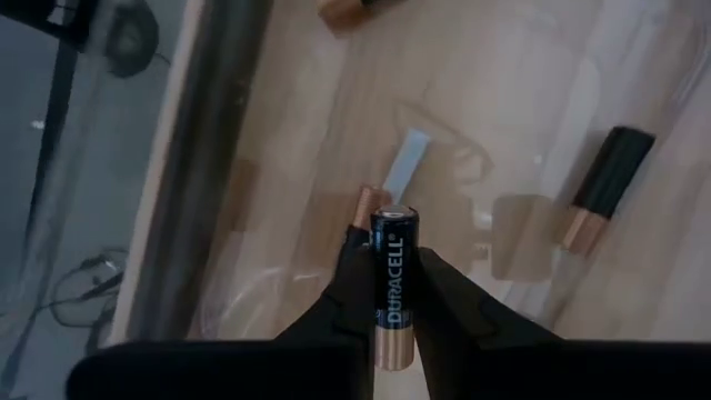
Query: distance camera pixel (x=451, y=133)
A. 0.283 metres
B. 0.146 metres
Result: B.
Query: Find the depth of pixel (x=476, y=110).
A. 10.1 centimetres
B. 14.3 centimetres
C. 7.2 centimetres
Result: B.
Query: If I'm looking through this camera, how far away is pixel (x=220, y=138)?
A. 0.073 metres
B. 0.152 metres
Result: B.
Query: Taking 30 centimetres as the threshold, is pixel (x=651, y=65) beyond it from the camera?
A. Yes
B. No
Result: B.
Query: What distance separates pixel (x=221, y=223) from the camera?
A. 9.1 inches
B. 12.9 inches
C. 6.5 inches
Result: C.
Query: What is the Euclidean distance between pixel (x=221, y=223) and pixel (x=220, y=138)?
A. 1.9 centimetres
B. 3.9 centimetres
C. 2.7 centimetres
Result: B.
